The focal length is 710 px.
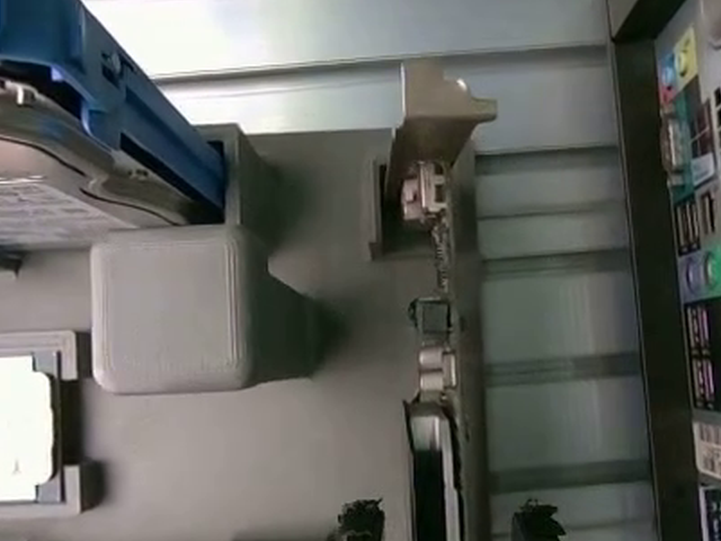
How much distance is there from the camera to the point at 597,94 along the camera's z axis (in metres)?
0.267

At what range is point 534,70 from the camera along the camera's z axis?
27.1 cm

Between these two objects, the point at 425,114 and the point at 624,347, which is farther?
the point at 624,347

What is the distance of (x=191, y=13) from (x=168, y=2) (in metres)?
0.010

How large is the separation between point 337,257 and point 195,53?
0.099 metres

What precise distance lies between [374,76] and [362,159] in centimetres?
3.5

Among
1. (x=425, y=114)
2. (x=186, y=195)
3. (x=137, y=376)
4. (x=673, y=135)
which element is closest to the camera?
(x=137, y=376)

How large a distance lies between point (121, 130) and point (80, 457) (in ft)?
0.499

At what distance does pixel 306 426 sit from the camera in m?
0.255

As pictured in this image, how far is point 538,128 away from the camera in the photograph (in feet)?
0.878

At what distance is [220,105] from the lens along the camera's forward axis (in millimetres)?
281

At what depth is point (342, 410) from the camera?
0.255 metres

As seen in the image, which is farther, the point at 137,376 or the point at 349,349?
the point at 349,349

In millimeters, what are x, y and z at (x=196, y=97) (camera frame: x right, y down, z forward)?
(-62, -66, 282)

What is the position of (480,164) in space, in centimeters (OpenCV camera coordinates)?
(4.6, -4.0, 27.0)

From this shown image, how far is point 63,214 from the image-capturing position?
0.667ft

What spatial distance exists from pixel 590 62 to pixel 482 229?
2.99 inches

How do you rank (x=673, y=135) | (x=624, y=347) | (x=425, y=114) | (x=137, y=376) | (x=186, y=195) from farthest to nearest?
1. (x=624, y=347)
2. (x=673, y=135)
3. (x=186, y=195)
4. (x=425, y=114)
5. (x=137, y=376)

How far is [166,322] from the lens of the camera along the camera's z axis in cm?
12.2

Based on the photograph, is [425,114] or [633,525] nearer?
[425,114]

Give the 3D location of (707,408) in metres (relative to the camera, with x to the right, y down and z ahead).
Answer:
(0.114, 0.045, 0.222)

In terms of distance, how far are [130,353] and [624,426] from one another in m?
0.192

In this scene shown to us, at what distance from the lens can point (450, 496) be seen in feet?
0.578
